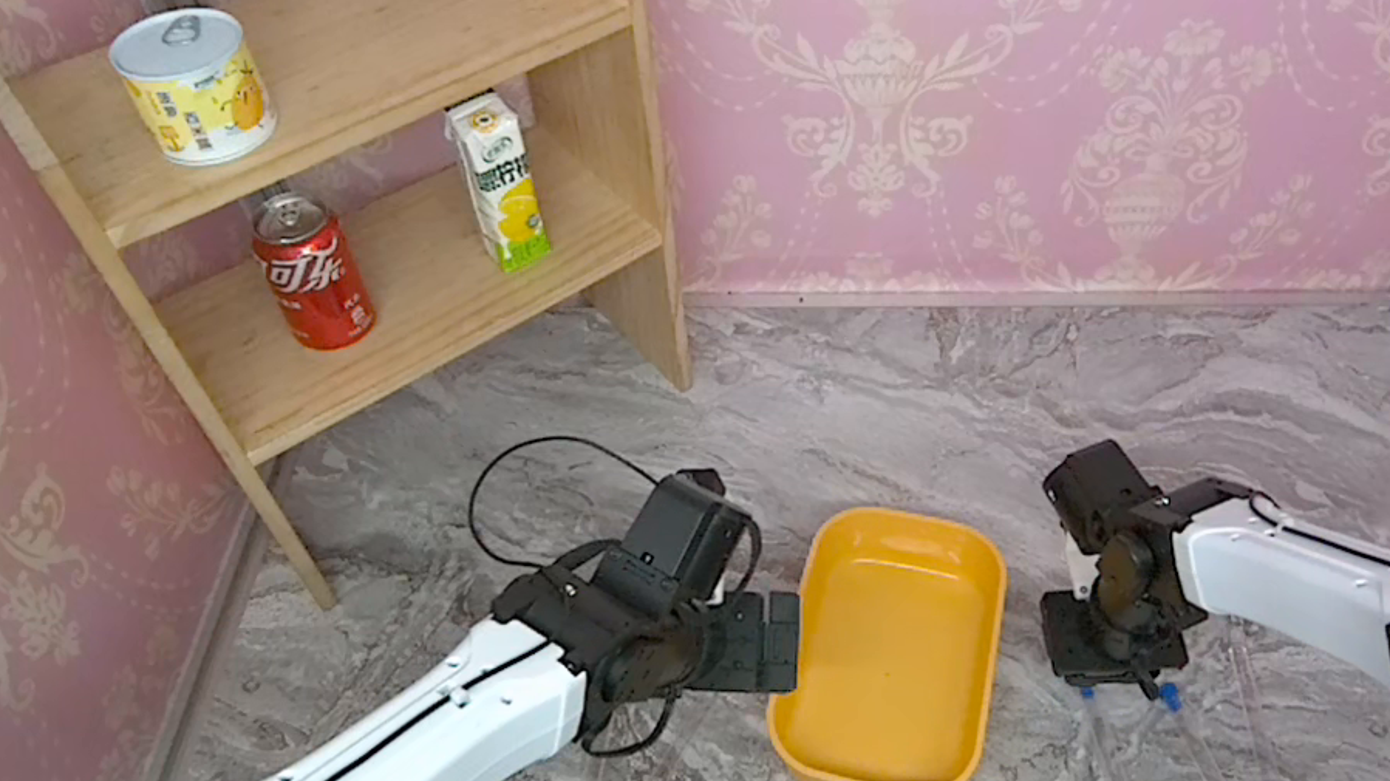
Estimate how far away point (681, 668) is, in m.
0.70
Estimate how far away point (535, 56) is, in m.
0.80
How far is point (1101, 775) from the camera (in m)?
0.91
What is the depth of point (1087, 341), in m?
1.20
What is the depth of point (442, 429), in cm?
113.1
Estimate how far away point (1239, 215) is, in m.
1.18
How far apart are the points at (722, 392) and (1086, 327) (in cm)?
38.8
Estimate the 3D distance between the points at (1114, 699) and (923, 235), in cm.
50.8
